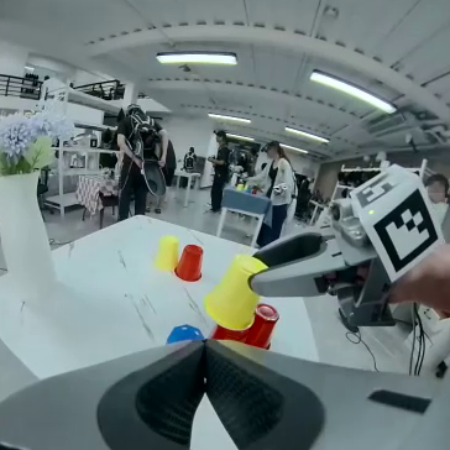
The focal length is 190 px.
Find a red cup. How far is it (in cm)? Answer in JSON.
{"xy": [188, 270], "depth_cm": 46.1}
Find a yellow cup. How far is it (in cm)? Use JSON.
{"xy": [233, 301], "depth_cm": 21.6}
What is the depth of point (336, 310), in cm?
175.9
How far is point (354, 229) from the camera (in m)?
0.15
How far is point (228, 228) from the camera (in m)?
3.35
